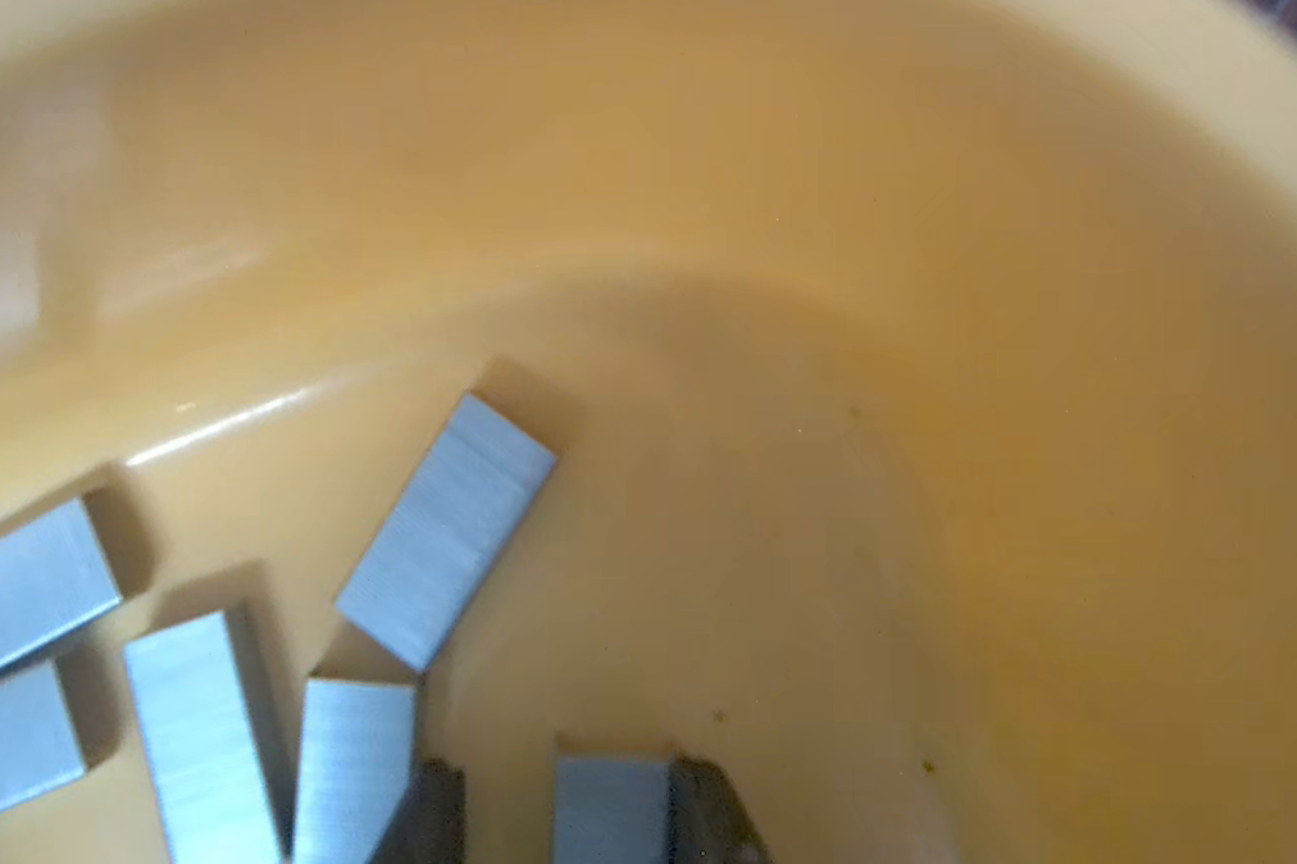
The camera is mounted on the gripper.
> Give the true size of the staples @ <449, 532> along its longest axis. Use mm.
Approx. 27 mm.
